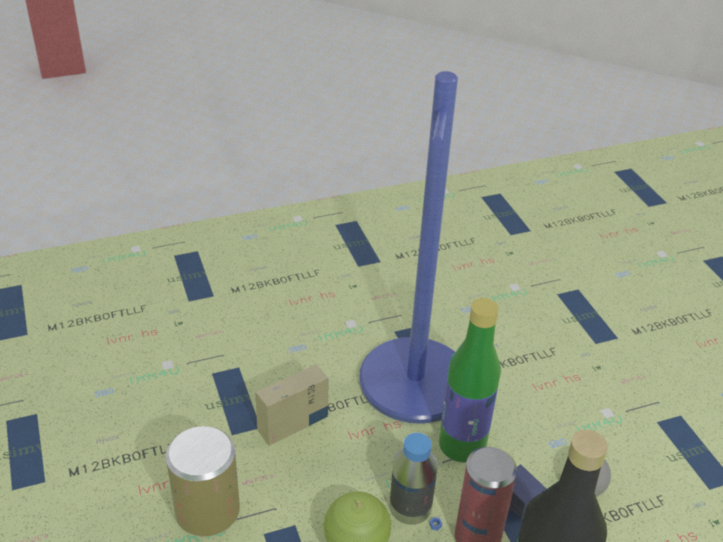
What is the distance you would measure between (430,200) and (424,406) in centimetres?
29.5

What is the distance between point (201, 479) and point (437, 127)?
0.437 meters

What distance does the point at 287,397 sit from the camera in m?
1.092

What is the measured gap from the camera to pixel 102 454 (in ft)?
3.637

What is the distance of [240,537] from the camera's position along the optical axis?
1026mm

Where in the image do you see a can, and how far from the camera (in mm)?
(485, 495), 942 mm

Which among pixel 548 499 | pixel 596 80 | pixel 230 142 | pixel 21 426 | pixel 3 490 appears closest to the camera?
pixel 548 499

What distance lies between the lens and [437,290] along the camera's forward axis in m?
1.361

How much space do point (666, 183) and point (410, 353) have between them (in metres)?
0.688

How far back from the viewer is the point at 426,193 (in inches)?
39.81

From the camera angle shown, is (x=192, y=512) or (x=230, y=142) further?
(x=230, y=142)

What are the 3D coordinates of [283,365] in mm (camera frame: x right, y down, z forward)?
(-105, 128, 1233)

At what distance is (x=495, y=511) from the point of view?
3.147ft

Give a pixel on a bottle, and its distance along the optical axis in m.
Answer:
(413, 480), 0.995 m

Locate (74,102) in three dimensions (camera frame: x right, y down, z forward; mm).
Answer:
(-1128, -665, 3584)

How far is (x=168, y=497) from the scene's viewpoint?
3.489ft

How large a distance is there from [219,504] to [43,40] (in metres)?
3.078

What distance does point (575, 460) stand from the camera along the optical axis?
76.1 centimetres

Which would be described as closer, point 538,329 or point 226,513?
point 226,513
